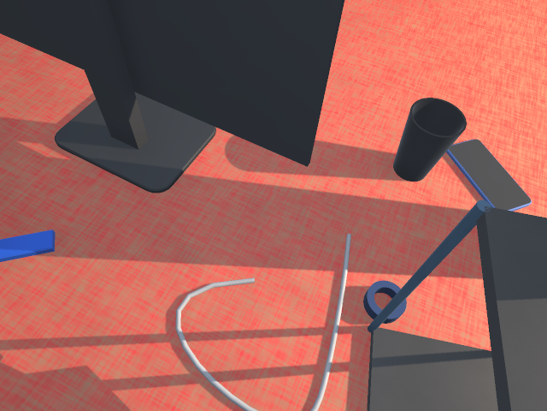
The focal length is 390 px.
**Question:** Between the point at (x=441, y=299) and the phone at (x=488, y=175), what's closest to the camera?
**Answer:** the point at (x=441, y=299)

**Question:** please estimate depth for the point at (x=420, y=145)
**Answer:** 56 centimetres

**Question:** Is the distance from the camera to the point at (x=410, y=157) greater than the distance to the point at (x=462, y=104)? Reply YES or NO.
**Answer:** NO

**Question:** What depth does the camera see the cup at (x=423, y=143) at?
**Answer:** 55 centimetres

